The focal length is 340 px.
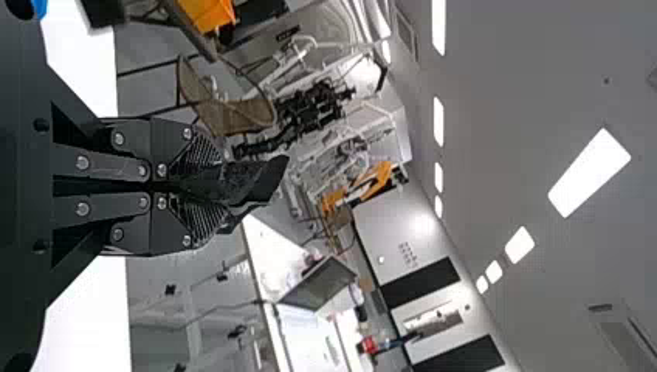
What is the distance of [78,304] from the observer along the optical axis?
386 millimetres

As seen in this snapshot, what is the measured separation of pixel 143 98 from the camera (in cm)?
228.5

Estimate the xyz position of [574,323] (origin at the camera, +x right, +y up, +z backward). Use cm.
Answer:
(299.7, -173.3, -416.1)

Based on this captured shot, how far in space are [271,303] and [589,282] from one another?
376.8cm

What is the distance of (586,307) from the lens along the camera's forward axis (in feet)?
12.086

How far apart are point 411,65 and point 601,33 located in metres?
3.966

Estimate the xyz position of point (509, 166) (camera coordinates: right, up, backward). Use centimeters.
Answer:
(213.1, 21.7, -407.7)

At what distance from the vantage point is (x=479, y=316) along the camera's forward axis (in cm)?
838.9

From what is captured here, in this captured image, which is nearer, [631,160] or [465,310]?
[631,160]

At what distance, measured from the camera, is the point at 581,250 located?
3296 millimetres

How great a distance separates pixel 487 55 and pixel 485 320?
718.0 cm

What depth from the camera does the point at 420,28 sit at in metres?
4.904

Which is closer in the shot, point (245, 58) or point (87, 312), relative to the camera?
point (87, 312)

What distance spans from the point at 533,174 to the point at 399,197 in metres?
5.156

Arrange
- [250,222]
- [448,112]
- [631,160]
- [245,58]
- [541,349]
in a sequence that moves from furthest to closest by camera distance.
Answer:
1. [541,349]
2. [448,112]
3. [245,58]
4. [631,160]
5. [250,222]

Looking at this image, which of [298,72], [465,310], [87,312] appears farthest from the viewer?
[465,310]

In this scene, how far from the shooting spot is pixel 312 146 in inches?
210.62

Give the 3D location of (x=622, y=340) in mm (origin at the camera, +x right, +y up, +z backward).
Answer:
(2722, -1473, -3160)

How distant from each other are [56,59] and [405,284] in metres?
8.728

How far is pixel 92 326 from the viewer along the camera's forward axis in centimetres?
39.0

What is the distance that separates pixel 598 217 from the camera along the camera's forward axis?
2.841 m

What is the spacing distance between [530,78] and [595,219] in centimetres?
134.6

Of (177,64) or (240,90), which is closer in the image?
(177,64)
